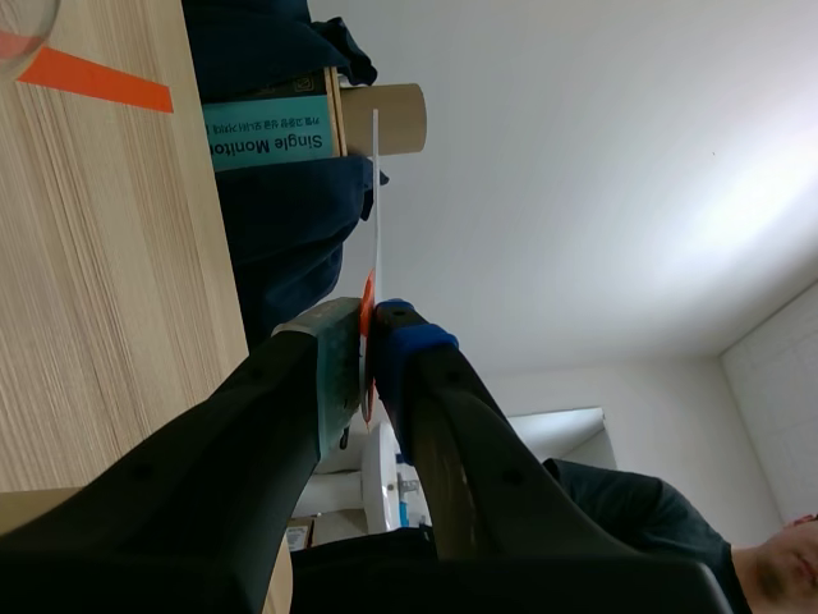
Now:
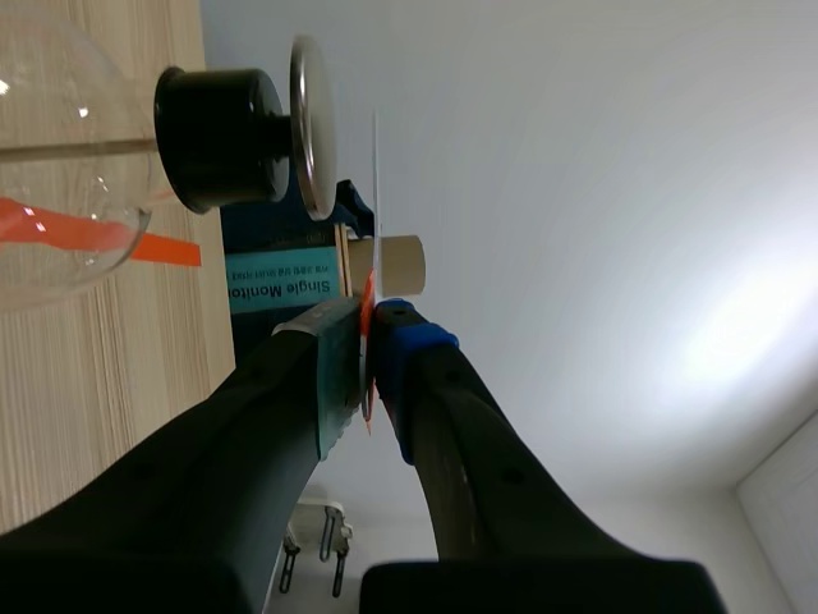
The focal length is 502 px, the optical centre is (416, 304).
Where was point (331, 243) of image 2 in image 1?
[322, 91]
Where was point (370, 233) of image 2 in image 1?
[364, 83]
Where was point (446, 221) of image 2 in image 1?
[449, 75]
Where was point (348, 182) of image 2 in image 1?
[338, 20]
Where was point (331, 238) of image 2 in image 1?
[321, 85]
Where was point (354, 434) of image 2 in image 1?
hidden
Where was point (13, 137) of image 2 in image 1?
out of view
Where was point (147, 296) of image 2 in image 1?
[111, 143]
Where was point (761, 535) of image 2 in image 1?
[736, 397]
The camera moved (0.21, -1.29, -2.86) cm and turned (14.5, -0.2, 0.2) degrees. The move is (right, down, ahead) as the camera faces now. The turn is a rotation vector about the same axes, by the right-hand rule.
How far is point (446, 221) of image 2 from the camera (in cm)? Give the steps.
Match in image 1: (449, 75)
Lens distortion: small
With the camera's turn undone = (449, 75) rotated by (-14.5, 0.2, -0.2) degrees = (448, 215)
Shift in y = 215 - 221 = -6 px, too small to triangulate
Estimated depth ≈ 109.7 cm
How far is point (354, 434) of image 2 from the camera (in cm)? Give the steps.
Match in image 1: hidden, so can't triangulate
Estimated depth ≈ 175.4 cm
